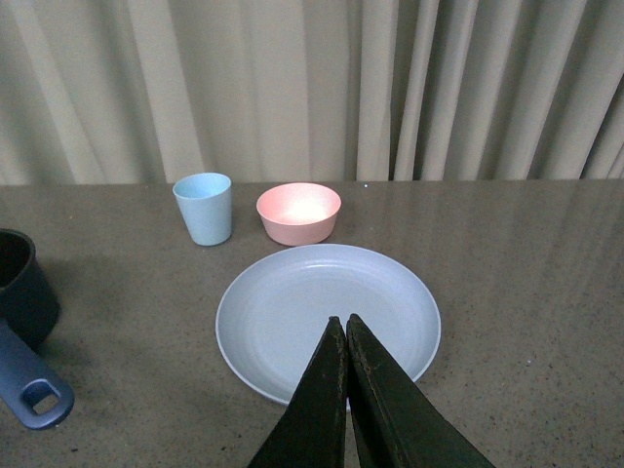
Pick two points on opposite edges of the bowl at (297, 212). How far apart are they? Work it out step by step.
True size ≈ 11.0 cm
Opposite edges: (261, 219), (339, 208)
Size in the image = √((339 - 261)² + (219 - 208)²) = 79 px
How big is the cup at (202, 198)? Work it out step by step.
True size ≈ 10.1 cm
Opposite edges: (201, 174), (205, 245)
Size in the image = √((205 - 201)² + (245 - 174)²) = 71 px
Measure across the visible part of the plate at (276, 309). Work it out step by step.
True size ≈ 22.3 cm
Opposite edges: (217, 339), (433, 299)
Size in the image = √((433 - 217)² + (339 - 299)²) = 220 px
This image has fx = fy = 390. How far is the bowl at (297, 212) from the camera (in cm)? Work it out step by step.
Depth = focal length · true size / size in the image = 390 · 11.0 / 79 = 54.3 cm
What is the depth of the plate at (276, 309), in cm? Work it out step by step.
Depth = focal length · true size / size in the image = 390 · 22.3 / 220 = 39.5 cm
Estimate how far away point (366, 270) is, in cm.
47.0
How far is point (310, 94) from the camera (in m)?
0.617
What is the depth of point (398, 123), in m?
0.667
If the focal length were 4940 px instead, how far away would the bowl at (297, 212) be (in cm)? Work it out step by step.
Depth = focal length · true size / size in the image = 4940 · 11.0 / 79 = 687.8 cm
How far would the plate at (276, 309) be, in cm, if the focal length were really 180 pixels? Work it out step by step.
Depth = focal length · true size / size in the image = 180 · 22.3 / 220 = 18.2 cm
